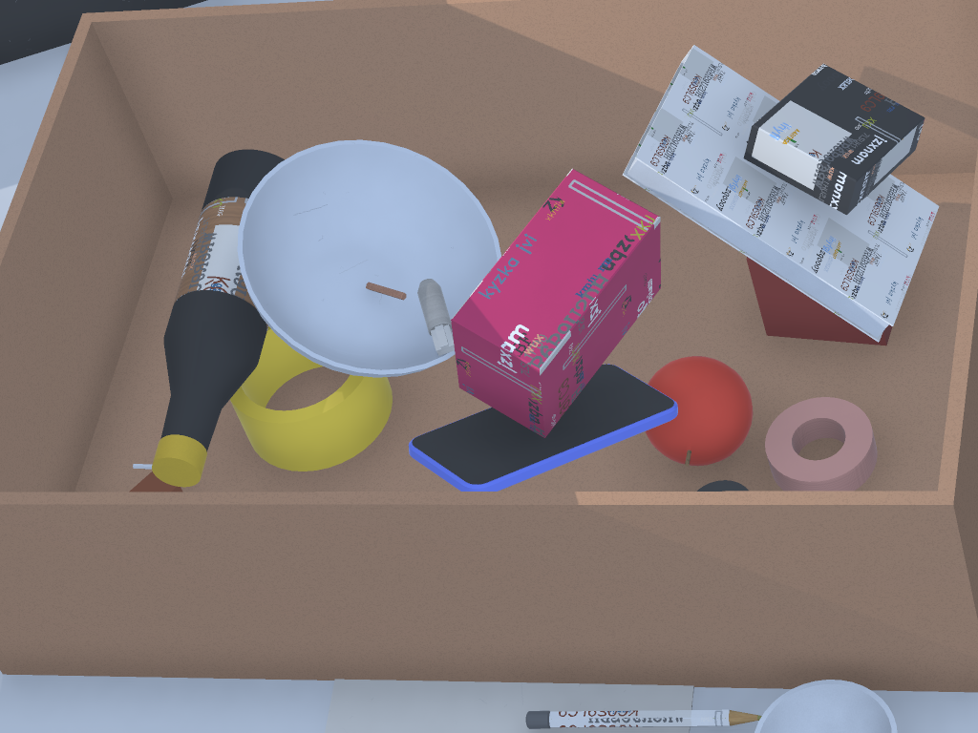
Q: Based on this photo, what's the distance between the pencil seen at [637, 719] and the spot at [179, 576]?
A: 0.27 meters.
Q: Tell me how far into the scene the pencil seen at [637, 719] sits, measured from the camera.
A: 1.72 meters.
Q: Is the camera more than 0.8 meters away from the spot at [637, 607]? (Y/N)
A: Y.
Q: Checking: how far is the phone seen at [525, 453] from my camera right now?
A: 1.74 meters.
